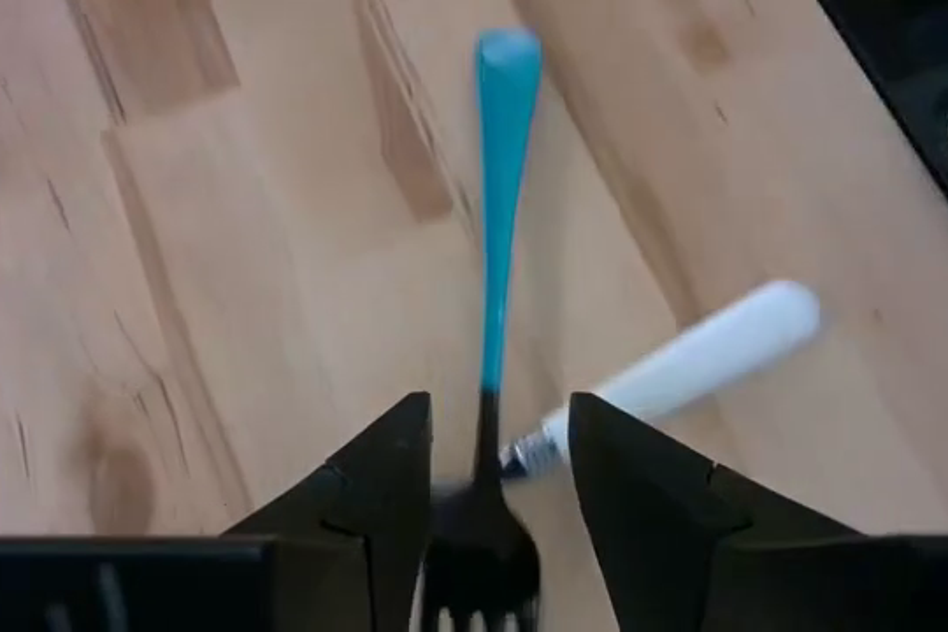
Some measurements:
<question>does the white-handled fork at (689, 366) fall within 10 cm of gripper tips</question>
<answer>yes</answer>
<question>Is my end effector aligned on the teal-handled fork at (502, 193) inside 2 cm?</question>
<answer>no</answer>
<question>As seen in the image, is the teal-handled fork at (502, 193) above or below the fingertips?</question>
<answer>above</answer>
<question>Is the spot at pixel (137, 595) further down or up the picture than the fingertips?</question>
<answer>down</answer>
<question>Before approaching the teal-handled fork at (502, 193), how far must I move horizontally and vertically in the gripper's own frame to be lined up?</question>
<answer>0.3 cm to the right / 3.5 cm up</answer>
